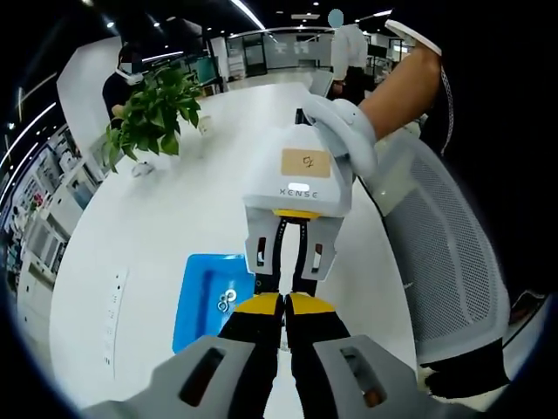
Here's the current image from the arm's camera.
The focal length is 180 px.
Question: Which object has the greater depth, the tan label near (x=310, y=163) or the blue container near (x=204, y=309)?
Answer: The blue container

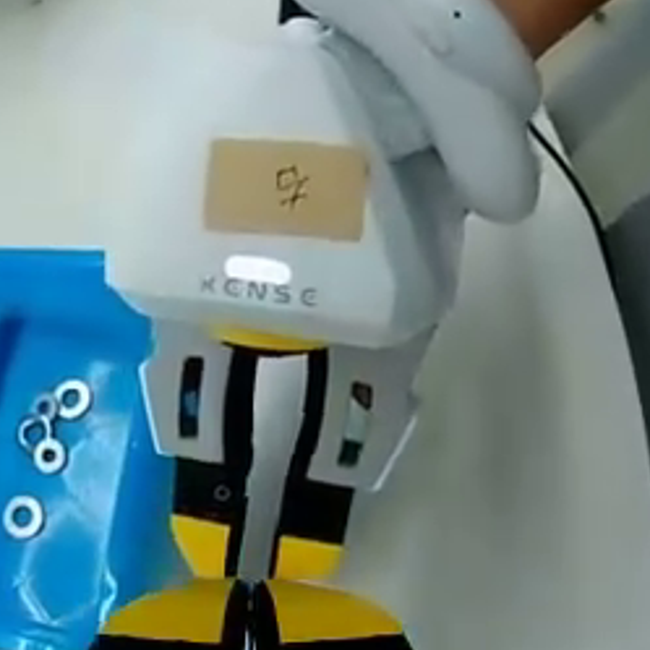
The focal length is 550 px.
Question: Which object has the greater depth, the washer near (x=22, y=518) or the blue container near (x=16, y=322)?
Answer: The blue container

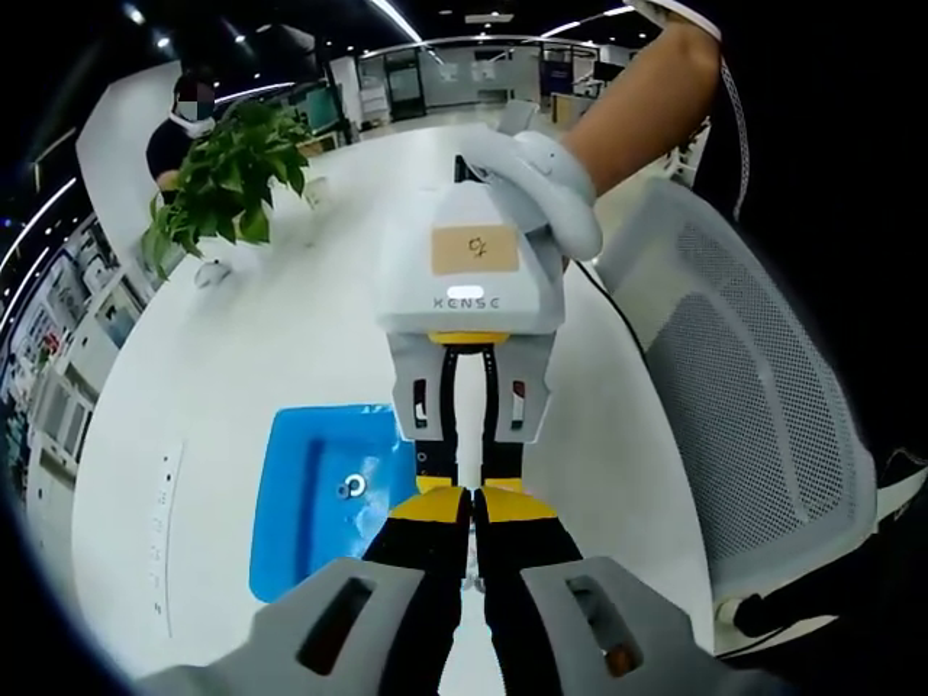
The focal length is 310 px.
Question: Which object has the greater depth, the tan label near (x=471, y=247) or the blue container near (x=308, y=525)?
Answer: The blue container

